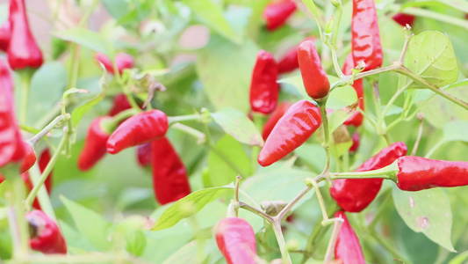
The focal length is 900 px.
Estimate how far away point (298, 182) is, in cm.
41.8
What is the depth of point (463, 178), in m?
0.376
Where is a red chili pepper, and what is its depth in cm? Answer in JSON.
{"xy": [365, 187], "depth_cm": 40.0}
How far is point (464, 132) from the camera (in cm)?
42.8
